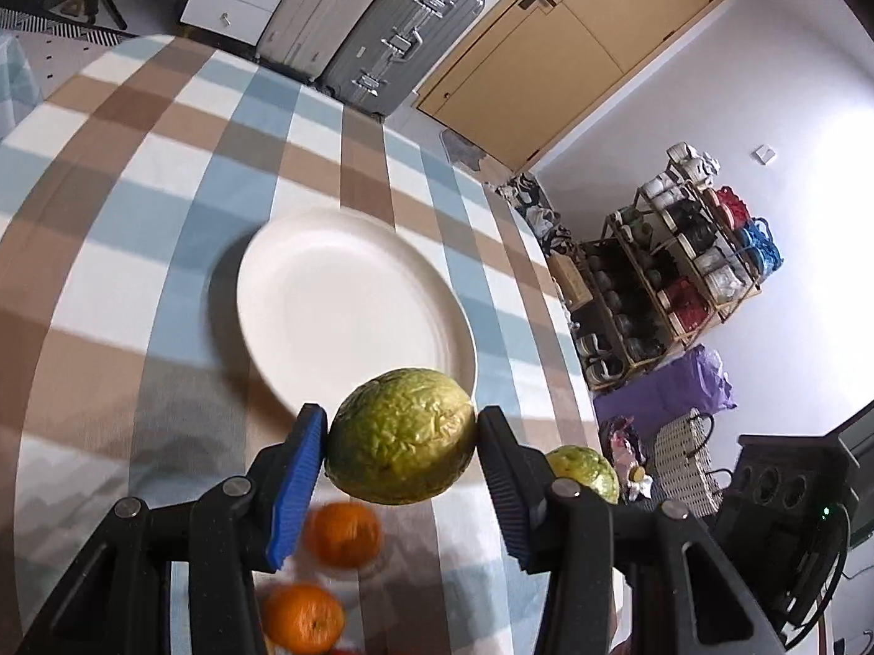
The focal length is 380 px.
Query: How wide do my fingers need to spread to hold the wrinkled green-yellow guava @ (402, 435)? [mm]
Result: Approximately 45 millimetres.
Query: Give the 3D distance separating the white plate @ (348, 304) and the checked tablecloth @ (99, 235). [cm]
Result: Approximately 19 centimetres.
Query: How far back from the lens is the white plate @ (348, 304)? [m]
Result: Approximately 0.29 metres.
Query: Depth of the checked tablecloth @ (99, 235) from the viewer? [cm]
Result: Approximately 19 centimetres.
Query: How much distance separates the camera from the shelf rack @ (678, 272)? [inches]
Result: Approximately 52 inches.
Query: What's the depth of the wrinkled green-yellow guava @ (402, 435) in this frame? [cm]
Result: Approximately 10 centimetres.
